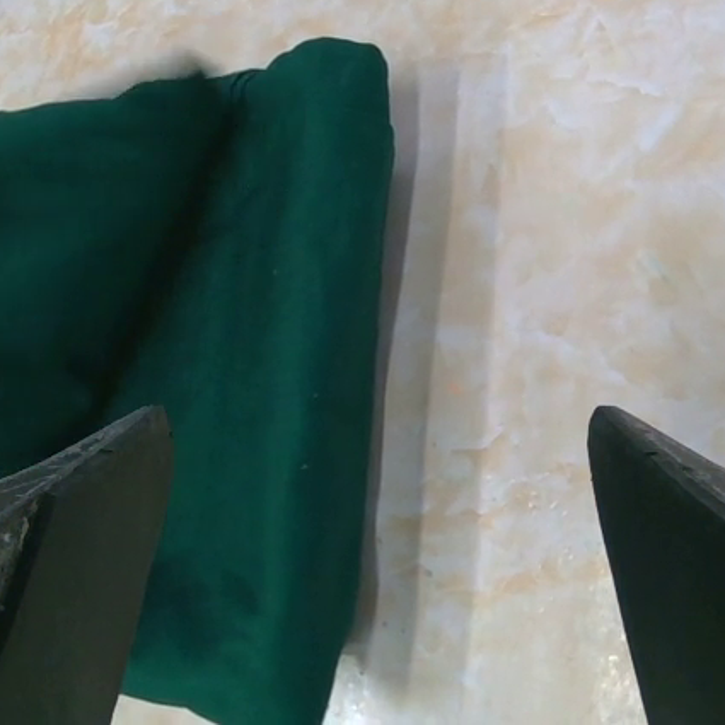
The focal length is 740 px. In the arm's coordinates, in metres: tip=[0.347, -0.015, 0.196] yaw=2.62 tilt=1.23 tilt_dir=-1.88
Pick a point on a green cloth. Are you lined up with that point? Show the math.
Green cloth: at (115, 263)
Going straight down, the gripper lands at: (613, 485)
Gap right in the picture ≈ -0.209 m
Gap up in the picture ≈ 0.107 m
Picture right, in the arm's axes = (cos(yaw), sin(yaw)) = (cos(2.62), sin(2.62)) = (-0.867, 0.498)
Picture up, in the arm's axes = (-sin(yaw), cos(yaw)) = (-0.498, -0.867)
Move = gap right · picture right + gap up · picture up = -0.209 · (-0.867, 0.498) + 0.107 · (-0.498, -0.867) = (0.128, -0.197) m
New position = tip + move = (0.347, -0.015) + (0.128, -0.197) = (0.475, -0.212) m
Length of the move = √(0.128² + (-0.197)²) = 0.235 m
Lined up (within 0.02 m)? 0.235 ≥ 0.02, so no
